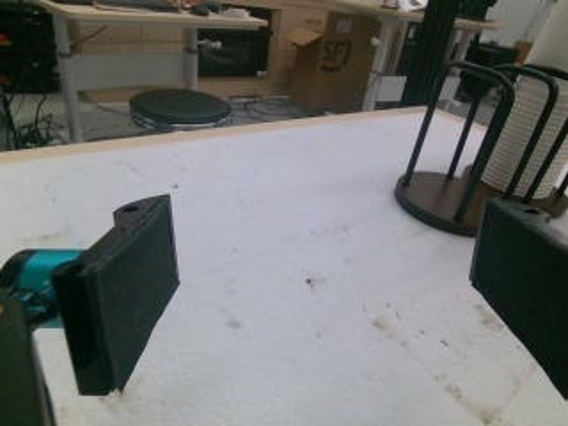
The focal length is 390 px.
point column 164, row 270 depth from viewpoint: 9.6 cm
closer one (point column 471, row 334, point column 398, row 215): Point column 471, row 334
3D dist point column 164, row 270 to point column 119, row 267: 2.2 cm
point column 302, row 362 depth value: 19.1 cm
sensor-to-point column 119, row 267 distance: 7.5 cm
